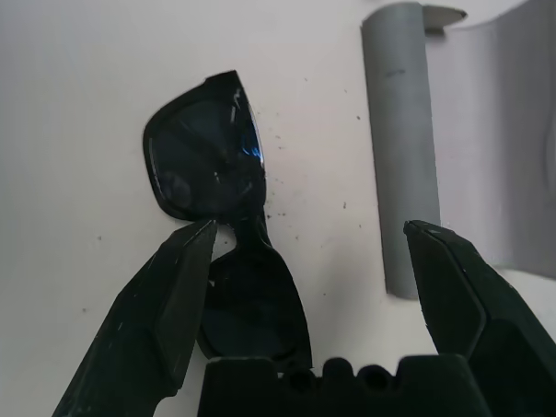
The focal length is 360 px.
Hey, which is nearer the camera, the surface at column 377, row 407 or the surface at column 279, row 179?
The surface at column 377, row 407

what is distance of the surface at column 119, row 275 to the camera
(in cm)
16.1cm

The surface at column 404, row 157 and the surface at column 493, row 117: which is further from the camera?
The surface at column 493, row 117

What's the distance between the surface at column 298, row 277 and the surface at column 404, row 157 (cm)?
8.3cm

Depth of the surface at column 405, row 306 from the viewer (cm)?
21.6cm

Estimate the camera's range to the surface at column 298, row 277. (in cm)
19.1cm

